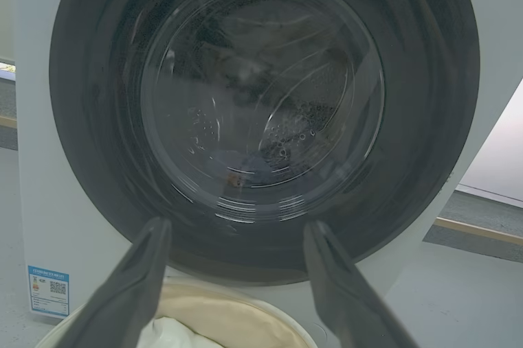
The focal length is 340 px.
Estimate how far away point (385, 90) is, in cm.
41.0
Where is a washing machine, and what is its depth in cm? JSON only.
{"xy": [266, 90], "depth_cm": 45.6}
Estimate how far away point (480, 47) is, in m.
0.391
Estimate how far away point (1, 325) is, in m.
0.629
